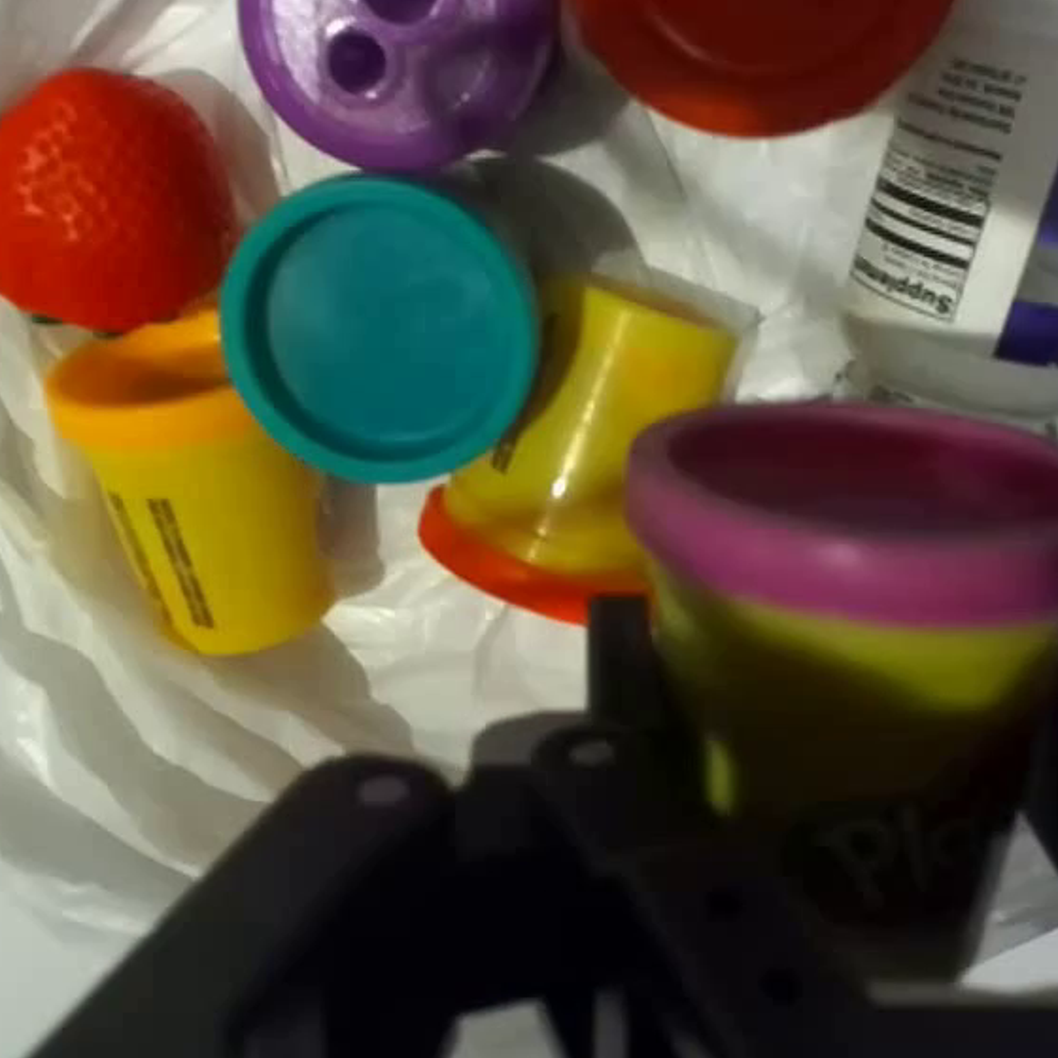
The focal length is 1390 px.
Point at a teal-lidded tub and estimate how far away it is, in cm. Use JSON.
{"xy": [380, 329], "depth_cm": 22.2}
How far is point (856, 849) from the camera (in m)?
0.139
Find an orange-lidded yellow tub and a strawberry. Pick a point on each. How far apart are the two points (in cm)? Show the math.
Orange-lidded yellow tub: at (218, 511), depth ≈ 24.8 cm
Strawberry: at (97, 203), depth ≈ 22.9 cm
Difference in the image plane ≈ 5.3 cm
Depth difference = 24.8 − 22.9 = 1.9 cm
Distance = √(difference in the image plane² + depth difference²) = √(5.3² + 1.9²) = 5.6 cm
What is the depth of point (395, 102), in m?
0.196
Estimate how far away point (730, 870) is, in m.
0.100
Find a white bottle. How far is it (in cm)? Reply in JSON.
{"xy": [1011, 210], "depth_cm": 21.2}
